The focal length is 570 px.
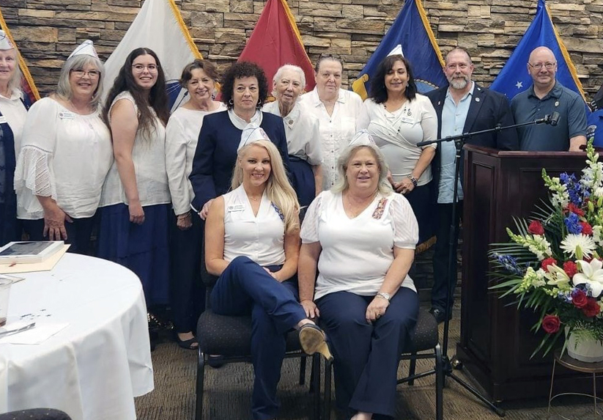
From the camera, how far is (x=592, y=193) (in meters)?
2.15

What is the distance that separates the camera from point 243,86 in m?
2.73

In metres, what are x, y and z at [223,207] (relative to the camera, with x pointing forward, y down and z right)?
(2.40, -0.01, -0.33)

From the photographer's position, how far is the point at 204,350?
207cm

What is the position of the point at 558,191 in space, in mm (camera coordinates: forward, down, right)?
(2149, -69, 969)

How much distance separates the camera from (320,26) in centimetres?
375

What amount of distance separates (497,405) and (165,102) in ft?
7.14

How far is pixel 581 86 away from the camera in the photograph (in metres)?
3.97

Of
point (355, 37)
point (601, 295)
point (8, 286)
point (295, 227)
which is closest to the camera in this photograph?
point (8, 286)

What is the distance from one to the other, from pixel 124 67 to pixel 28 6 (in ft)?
3.23

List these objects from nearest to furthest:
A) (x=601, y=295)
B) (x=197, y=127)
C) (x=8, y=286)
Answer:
(x=8, y=286) → (x=601, y=295) → (x=197, y=127)

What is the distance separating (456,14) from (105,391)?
3.36 m

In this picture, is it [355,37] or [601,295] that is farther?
[355,37]

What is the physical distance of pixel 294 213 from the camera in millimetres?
2452

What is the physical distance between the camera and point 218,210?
2.39 meters

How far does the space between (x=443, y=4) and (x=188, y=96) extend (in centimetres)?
180

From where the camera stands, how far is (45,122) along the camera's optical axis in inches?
106

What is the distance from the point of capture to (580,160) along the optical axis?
2.26m

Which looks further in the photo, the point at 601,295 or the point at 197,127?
the point at 197,127

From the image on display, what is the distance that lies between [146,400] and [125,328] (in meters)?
1.09

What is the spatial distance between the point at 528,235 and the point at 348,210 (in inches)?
27.5

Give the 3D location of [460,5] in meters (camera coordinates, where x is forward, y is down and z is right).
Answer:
(3.85, -1.37, 1.07)

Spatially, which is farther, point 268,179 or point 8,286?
point 268,179
